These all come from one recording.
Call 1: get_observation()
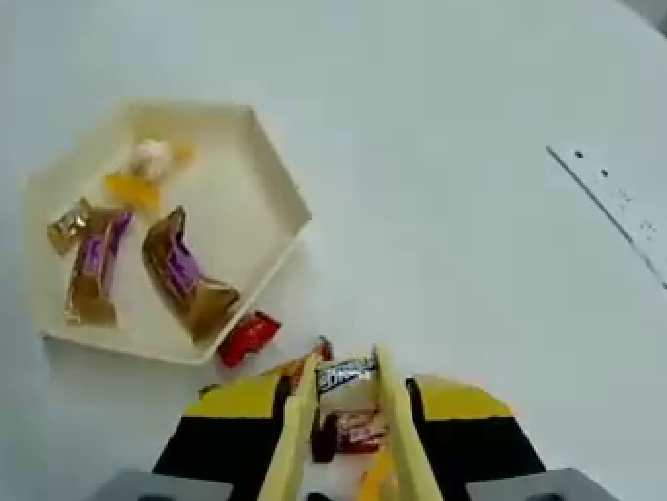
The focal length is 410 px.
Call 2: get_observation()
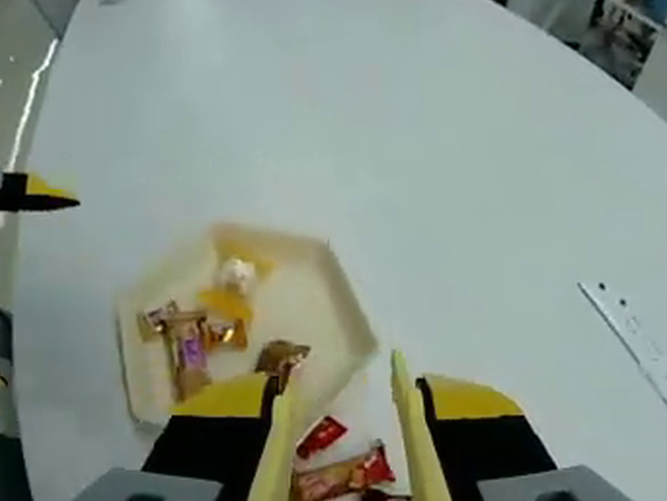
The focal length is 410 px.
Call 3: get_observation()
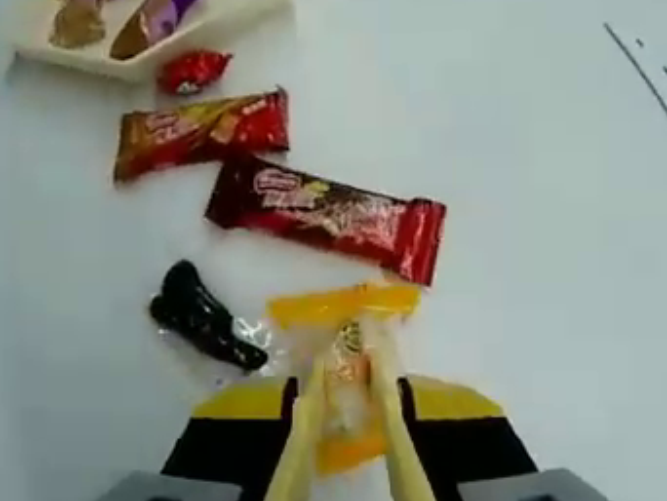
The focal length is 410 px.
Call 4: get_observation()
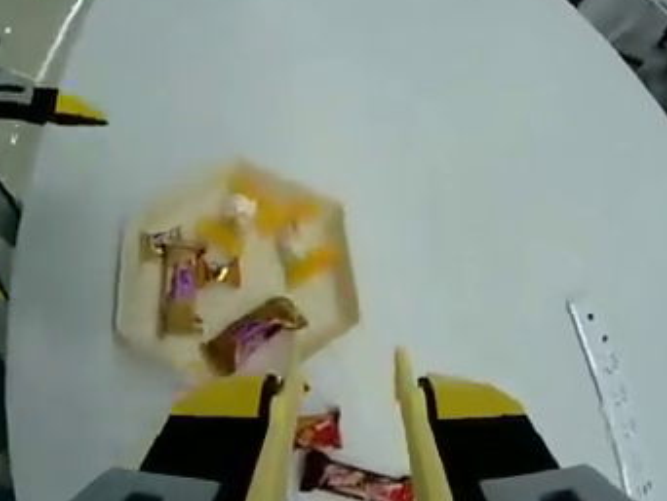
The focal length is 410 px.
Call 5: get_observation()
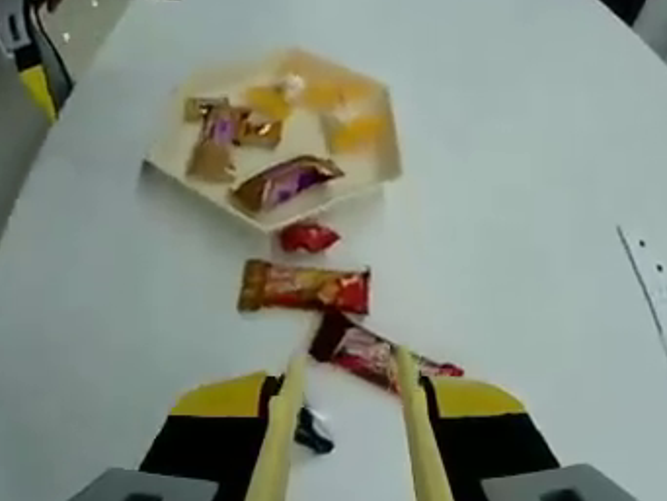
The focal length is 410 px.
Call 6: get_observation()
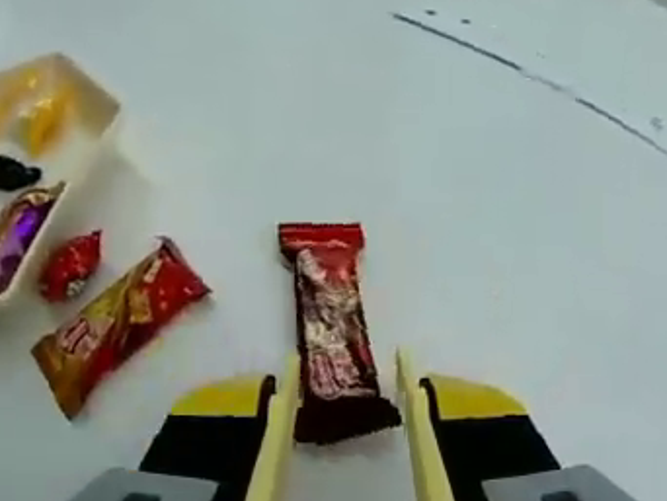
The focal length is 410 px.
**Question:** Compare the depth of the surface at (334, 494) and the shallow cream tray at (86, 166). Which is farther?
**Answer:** The shallow cream tray at (86, 166)

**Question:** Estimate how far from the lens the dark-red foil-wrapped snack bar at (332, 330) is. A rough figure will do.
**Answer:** Roughly 15 cm

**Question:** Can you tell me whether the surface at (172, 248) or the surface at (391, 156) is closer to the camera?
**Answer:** The surface at (172, 248)

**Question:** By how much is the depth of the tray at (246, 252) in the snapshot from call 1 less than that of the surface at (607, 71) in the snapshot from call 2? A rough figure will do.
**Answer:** 177 cm

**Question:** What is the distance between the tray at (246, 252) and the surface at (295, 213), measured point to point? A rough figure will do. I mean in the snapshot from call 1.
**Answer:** Roughly 4 cm

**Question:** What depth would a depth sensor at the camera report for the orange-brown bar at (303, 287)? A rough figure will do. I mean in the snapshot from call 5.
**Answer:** Roughly 27 cm

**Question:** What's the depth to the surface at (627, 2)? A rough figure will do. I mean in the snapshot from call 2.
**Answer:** Roughly 154 cm

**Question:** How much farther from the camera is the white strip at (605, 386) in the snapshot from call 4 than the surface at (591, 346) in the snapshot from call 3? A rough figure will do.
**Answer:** 21 cm

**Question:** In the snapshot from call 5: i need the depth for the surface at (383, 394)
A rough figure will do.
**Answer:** Roughly 25 cm

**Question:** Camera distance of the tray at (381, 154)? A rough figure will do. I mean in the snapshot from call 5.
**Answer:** Roughly 34 cm

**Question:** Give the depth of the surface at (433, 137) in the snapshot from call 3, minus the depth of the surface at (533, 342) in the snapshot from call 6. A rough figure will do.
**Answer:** 3 cm

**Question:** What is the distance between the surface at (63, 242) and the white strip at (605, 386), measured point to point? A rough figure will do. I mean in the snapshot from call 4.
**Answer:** Roughly 58 cm

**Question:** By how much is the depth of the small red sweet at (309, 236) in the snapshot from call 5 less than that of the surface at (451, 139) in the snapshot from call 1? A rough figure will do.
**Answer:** 7 cm

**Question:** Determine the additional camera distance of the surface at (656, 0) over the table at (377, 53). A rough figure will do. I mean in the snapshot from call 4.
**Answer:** Roughly 90 cm

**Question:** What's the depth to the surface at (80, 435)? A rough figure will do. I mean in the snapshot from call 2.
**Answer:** Roughly 27 cm

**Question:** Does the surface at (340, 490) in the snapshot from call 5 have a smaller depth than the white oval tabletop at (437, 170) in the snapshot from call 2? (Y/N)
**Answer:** Y

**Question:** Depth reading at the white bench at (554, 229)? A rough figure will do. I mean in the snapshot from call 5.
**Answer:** Roughly 34 cm

